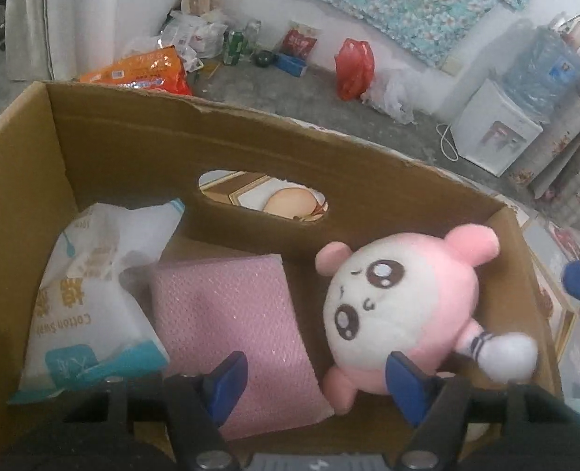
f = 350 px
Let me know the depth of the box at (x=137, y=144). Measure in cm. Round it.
around 18 centimeters

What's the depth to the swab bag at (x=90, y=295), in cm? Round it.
around 15 centimeters

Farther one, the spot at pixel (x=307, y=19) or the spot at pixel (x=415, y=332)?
the spot at pixel (x=307, y=19)

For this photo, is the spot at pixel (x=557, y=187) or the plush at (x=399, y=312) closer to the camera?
the plush at (x=399, y=312)

